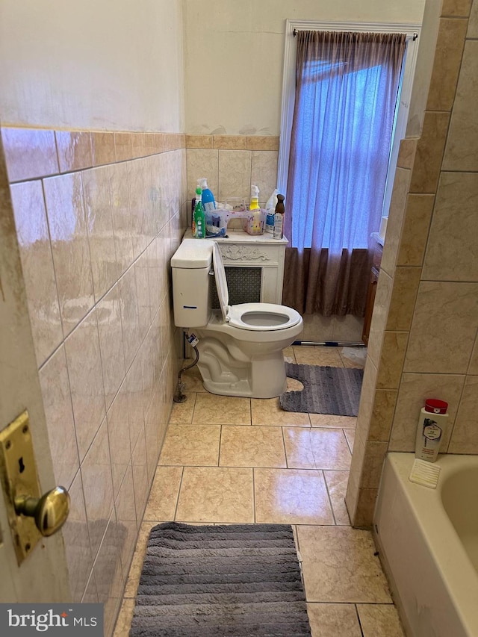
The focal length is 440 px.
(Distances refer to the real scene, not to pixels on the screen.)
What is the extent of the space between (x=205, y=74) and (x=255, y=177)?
0.68 m

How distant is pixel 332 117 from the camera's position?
2771 millimetres

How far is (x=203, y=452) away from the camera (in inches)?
84.8

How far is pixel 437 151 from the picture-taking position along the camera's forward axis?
4.10 ft

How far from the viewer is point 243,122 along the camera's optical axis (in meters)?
2.83

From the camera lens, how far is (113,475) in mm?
1298

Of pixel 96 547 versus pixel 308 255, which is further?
pixel 308 255

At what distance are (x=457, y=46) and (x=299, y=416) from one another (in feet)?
6.01

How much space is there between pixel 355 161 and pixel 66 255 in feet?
7.89

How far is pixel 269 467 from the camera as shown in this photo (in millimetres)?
2064

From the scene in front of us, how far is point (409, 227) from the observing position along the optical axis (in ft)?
4.35

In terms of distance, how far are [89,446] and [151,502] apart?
90 cm

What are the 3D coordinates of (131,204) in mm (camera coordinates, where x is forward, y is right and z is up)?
(1435, -351, 371)

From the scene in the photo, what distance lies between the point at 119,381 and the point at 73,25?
91 centimetres

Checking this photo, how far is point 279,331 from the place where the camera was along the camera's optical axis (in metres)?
2.42

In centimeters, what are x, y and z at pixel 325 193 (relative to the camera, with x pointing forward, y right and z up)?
(292, 57, 83)

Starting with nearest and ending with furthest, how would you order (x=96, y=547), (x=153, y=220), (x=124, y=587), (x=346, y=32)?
(x=96, y=547) → (x=124, y=587) → (x=153, y=220) → (x=346, y=32)

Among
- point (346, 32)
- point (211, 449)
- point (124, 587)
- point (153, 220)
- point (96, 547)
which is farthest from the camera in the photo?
point (346, 32)

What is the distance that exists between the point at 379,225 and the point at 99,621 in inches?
111

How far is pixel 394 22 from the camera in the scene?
2646 mm

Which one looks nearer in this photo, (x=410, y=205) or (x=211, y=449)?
(x=410, y=205)

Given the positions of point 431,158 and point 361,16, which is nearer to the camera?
point 431,158

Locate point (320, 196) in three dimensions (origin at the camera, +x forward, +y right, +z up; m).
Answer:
(2.93, 0.54, 0.81)
